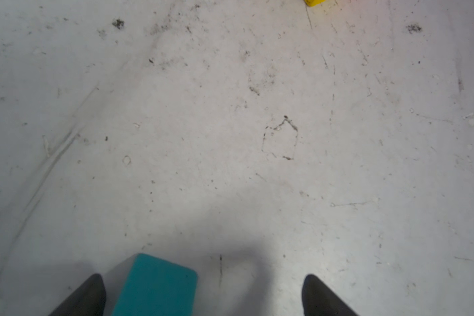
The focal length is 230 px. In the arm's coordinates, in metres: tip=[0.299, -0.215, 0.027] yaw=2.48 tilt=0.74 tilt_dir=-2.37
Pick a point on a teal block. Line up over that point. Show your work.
Teal block: pixel (147, 309)
Spot straight below the gripper: (200, 283)
Offset right in the image: about -0.022 m
Offset up in the image: about -0.004 m
Image right, in the arm's axes = (cos(yaw), sin(yaw)) = (cos(2.48), sin(2.48)) = (-0.789, 0.614)
Image up, in the arm's axes = (-sin(yaw), cos(yaw)) = (-0.614, -0.789)
Move = offset right * image right + offset up * image up = -0.022 * (-0.789, 0.614) + (-0.004) * (-0.614, -0.789) = (0.020, -0.010) m
Goal = tip + move = (0.299, -0.215) + (0.020, -0.010) = (0.319, -0.225) m
Distance to move = sqrt(0.020^2 + (-0.010)^2) = 0.022 m
Lined up already (within 0.02 m)? 0.022 >= 0.02, so no
